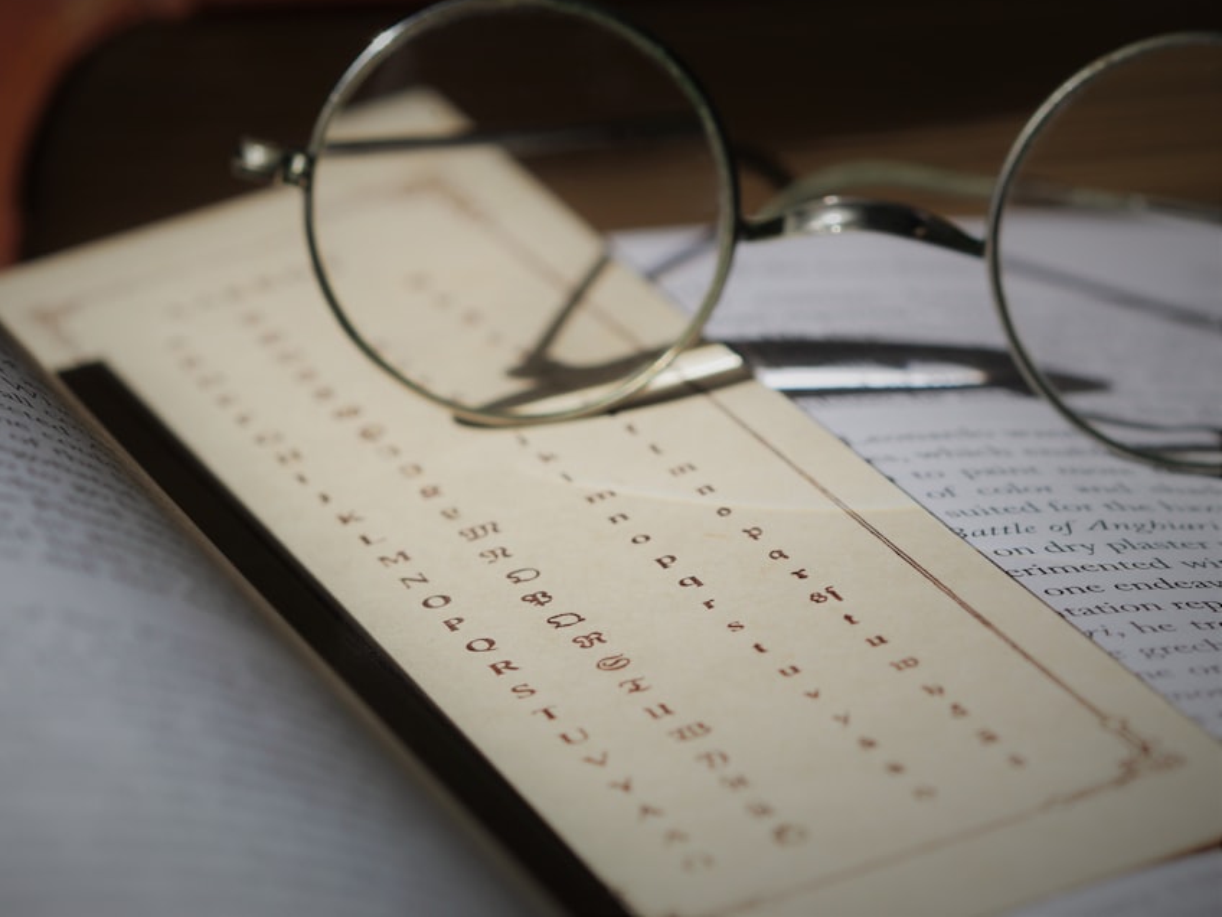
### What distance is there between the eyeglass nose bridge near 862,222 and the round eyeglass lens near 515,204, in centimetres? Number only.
4.2

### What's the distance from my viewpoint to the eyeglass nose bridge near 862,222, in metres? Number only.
0.184

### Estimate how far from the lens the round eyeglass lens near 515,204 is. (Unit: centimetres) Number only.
21.2

